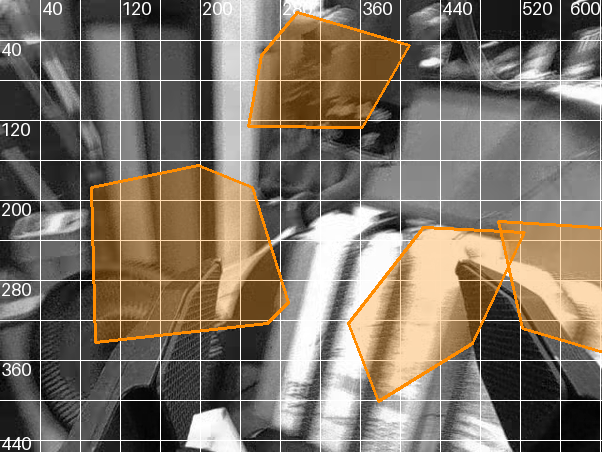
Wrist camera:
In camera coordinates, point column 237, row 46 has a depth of 100 cm.
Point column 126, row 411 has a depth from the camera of 6 cm.
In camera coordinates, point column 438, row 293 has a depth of 27 cm.
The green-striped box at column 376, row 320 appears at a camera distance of 28 cm.
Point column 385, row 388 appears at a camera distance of 28 cm.
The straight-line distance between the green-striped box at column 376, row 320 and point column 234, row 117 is 89 cm.
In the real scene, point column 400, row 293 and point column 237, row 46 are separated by 91 cm, point to point.
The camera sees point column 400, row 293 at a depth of 28 cm.
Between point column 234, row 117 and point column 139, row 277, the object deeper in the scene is point column 234, row 117.
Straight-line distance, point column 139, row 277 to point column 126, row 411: 55 cm.
